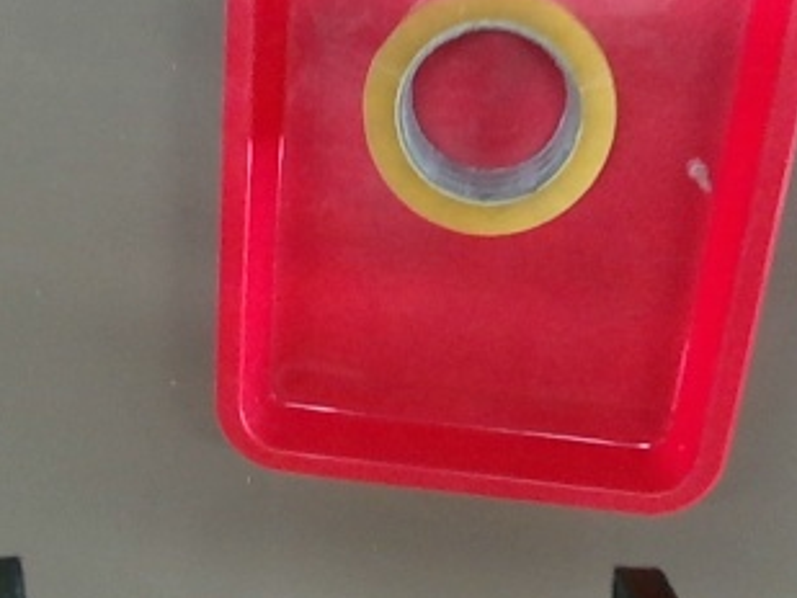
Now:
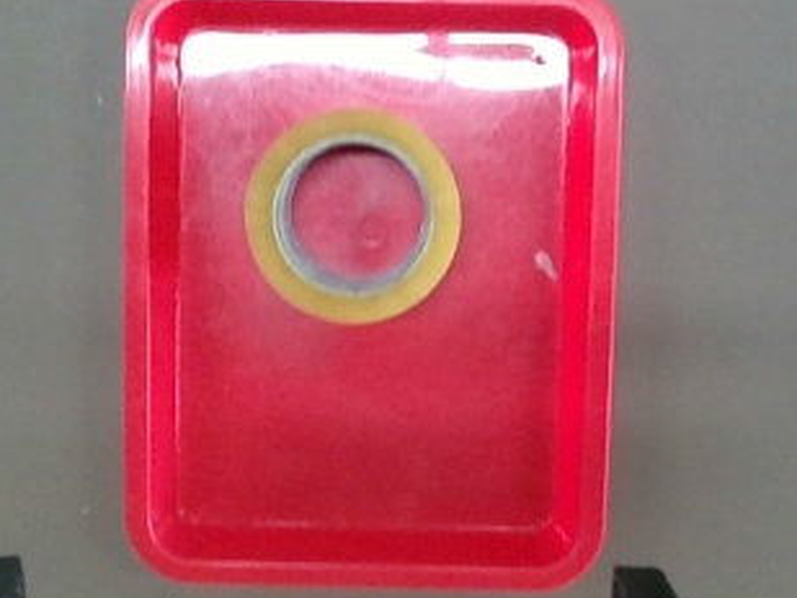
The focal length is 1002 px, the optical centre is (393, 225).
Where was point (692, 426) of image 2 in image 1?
out of view
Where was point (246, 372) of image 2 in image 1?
[350, 262]
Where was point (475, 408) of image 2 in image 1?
[599, 322]
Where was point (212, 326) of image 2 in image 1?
[316, 209]
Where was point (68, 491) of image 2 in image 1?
[155, 364]
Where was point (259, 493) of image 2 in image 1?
[355, 386]
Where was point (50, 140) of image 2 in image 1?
out of view
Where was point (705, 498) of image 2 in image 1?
out of view
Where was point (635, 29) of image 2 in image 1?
out of view
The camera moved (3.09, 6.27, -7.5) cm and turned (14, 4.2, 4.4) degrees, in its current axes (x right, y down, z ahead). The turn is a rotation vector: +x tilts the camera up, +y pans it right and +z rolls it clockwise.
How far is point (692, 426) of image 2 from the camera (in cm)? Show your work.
Match in image 1: out of view, so can't triangulate
Depth ~ 57.4 cm
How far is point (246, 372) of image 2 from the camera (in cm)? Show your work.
Match in image 1: (350, 262)
Lens distortion: small
Corrected for the turn = (350, 262) rotated by (-14, -4.2, -4.4) degrees = (285, 522)
Shift in y = 522 - 372 = 150 px
Pixels from centre = 522 - 225 = 297 px
Depth = (focal length * move down - pixels from centre * move ahead) / shift = (1002 * 6.27 - 297 * (-7.5)) / 150 = (6282.54 - (-2227.5)) / 150 = 8510.04 / 150 = 56.7 cm
